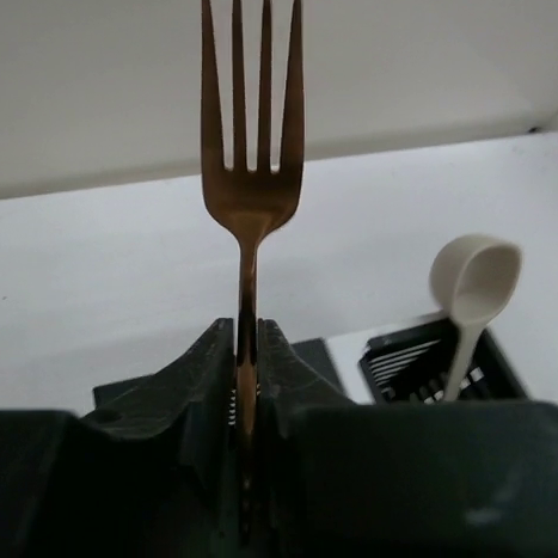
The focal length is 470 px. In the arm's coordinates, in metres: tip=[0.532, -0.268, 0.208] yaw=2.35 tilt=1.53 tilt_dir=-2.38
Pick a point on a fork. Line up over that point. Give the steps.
Fork: pixel (250, 202)
Spot straight below the gripper: (177, 473)
Error right in the picture: about -0.005 m (measured parallel to the ground, though from here the point appears right of the landing spot)
Error up in the picture: about 0.025 m
Picture right, in the arm's axes = (cos(yaw), sin(yaw)) = (cos(2.35), sin(2.35)) = (-0.703, 0.711)
Picture up, in the arm's axes = (-sin(yaw), cos(yaw)) = (-0.711, -0.703)
Move = error right * picture right + error up * picture up = -0.005 * (-0.703, 0.711) + 0.025 * (-0.711, -0.703) = (-0.014, -0.021) m
Goal = tip + move = (0.532, -0.268) + (-0.014, -0.021) = (0.518, -0.289) m
Length of the move = sqrt((-0.014)^2 + (-0.021)^2) = 0.025 m
Lined up to begin with (within 0.02 m)? 0.025 >= 0.02, so no
